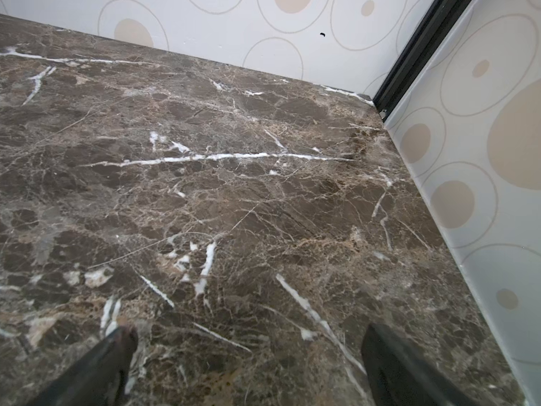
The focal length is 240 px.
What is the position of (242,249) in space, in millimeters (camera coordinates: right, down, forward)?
(-23, 34, 190)

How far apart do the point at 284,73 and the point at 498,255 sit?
1.184 feet

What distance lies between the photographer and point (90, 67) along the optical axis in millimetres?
266

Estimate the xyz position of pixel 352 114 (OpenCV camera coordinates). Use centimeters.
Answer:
(11.6, -11.9, 35.7)

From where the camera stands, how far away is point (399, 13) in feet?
1.187

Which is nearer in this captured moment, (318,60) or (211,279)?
(211,279)

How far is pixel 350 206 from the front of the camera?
9.81 inches

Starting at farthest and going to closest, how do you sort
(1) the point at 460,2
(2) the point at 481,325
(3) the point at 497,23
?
(1) the point at 460,2
(3) the point at 497,23
(2) the point at 481,325

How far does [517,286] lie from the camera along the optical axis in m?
0.258

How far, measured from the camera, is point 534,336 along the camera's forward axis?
242 millimetres

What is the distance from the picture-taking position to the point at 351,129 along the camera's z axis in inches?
13.17

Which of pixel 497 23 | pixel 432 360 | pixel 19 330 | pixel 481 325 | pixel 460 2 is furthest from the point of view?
pixel 460 2

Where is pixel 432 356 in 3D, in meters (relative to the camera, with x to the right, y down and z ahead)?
(0.115, 0.103, 0.185)

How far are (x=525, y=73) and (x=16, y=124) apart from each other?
501 mm

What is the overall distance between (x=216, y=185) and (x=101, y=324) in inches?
5.05

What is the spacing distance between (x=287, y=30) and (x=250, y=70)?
0.082 metres

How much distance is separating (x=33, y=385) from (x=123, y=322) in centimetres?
4.6

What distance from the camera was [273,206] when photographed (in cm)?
22.3

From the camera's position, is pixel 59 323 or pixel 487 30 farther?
pixel 487 30

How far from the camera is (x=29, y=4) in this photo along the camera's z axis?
1.017 feet

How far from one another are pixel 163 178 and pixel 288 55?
11.78 inches

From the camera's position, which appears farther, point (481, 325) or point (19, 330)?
point (481, 325)

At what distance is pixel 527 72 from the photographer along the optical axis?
27.0cm
